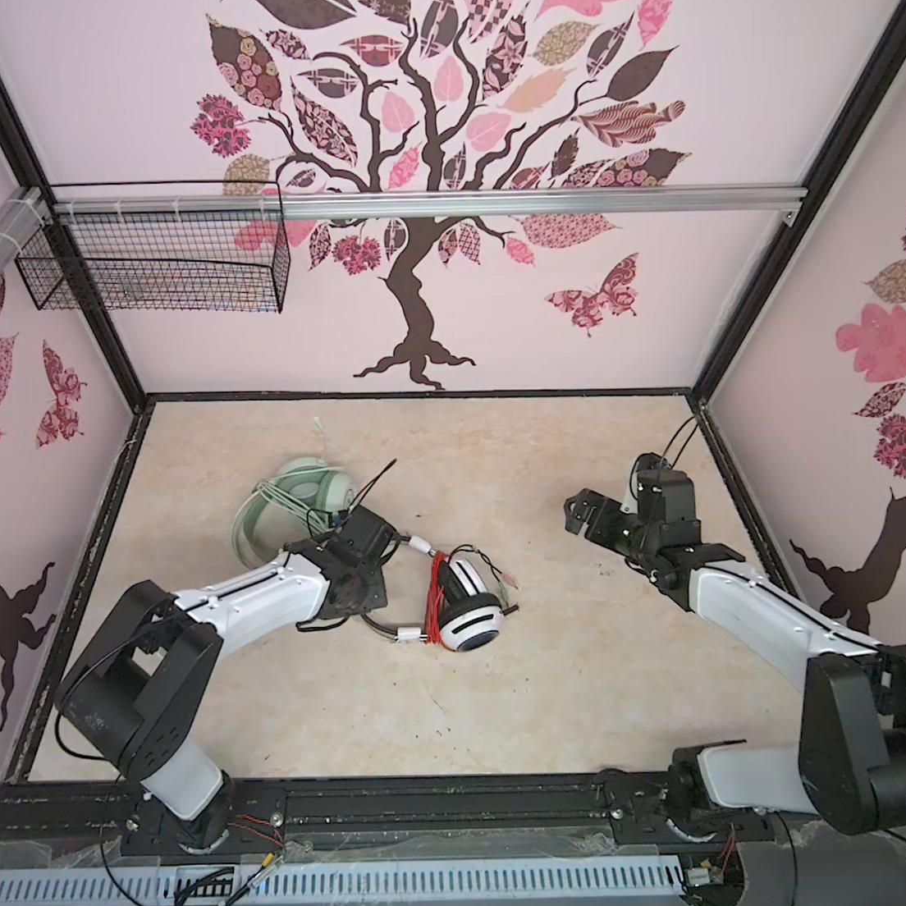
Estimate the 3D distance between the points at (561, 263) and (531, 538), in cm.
49.2
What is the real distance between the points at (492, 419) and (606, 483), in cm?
25.3
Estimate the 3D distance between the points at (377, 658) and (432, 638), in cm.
9.5
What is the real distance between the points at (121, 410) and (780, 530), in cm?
129.7
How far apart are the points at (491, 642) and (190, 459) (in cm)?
64.5
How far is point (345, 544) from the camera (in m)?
0.73
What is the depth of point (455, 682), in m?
0.87
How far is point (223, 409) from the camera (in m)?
1.24
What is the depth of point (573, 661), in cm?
88.5
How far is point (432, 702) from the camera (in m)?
0.85
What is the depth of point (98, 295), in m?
1.05
